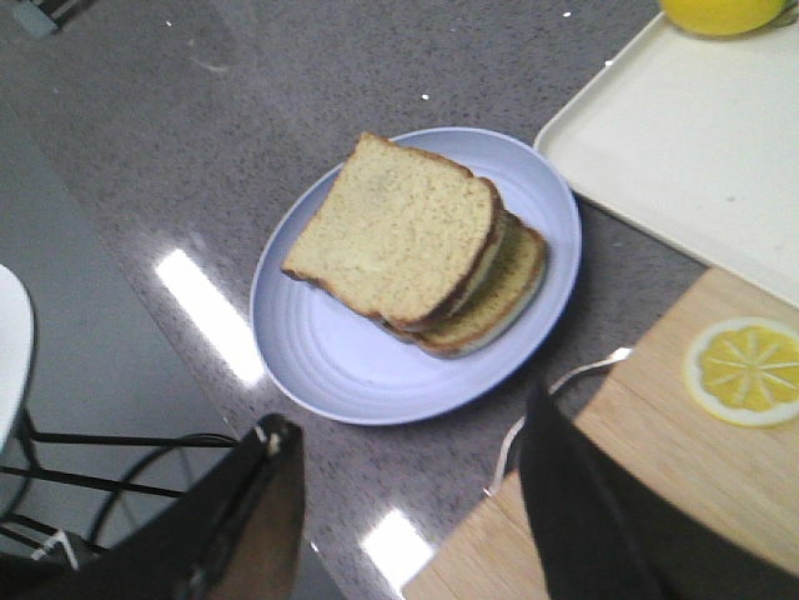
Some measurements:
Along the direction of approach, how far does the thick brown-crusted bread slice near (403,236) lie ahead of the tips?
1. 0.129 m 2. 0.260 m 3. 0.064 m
2
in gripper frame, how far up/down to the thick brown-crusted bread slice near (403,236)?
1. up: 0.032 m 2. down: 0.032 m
2
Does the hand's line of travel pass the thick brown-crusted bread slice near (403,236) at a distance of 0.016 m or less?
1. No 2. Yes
1
